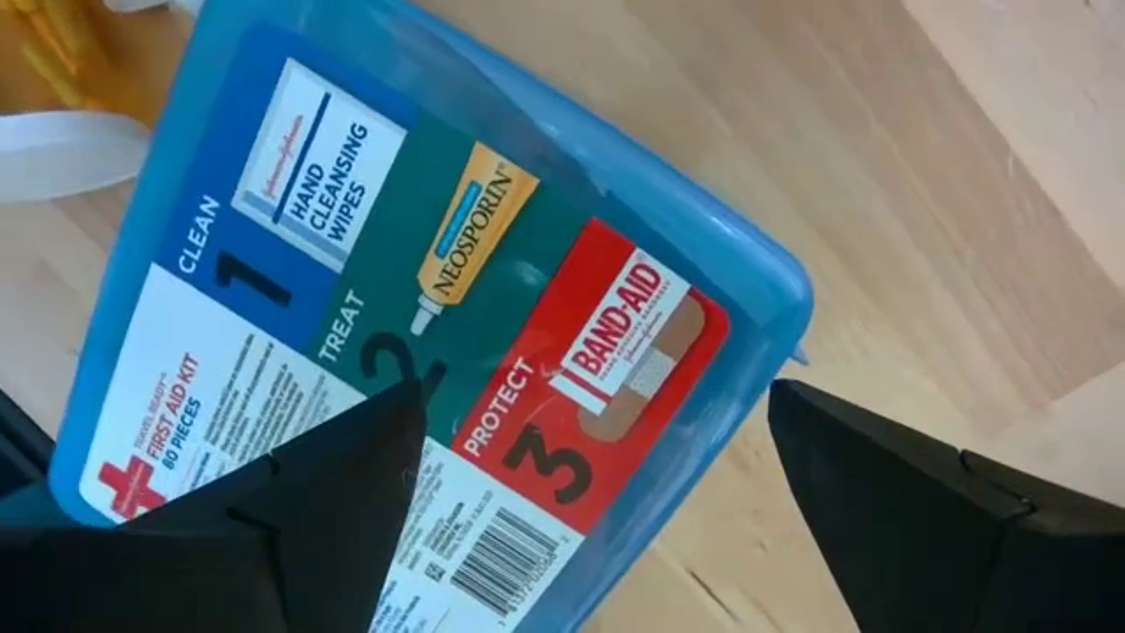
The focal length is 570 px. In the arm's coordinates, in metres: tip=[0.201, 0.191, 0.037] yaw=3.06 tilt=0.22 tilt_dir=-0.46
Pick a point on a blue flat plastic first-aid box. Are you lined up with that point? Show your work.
Blue flat plastic first-aid box: at (440, 334)
Spot straight below the gripper: (619, 400)
Offset right in the picture ≈ -0.037 m
Offset up in the picture ≈ 0.011 m
Picture right, in the arm's axes = (cos(yaw), sin(yaw)) = (cos(3.06), sin(3.06)) = (-0.997, 0.082)
Picture up, in the arm's axes = (-sin(yaw), cos(yaw)) = (-0.082, -0.997)
Move = offset right × picture right + offset up × picture up = -0.037 × (-0.997, 0.082) + 0.011 × (-0.082, -0.997) = (0.036, -0.014) m
New position = tip + move = (0.201, 0.191) + (0.036, -0.014) = (0.237, 0.177) m
Distance to move = √(0.036² + (-0.014)²) = 0.039 m
Lined up (within 0.02 m)? 0.039 ≥ 0.02, so no
